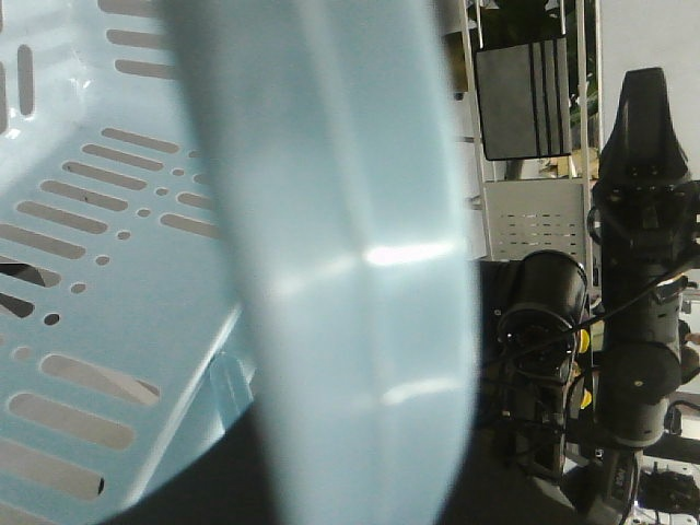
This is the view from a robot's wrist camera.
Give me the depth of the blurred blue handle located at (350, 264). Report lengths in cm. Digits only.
7.3

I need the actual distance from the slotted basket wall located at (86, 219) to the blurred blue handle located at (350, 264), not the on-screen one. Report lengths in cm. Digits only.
25.5

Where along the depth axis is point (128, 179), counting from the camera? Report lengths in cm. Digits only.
31.6

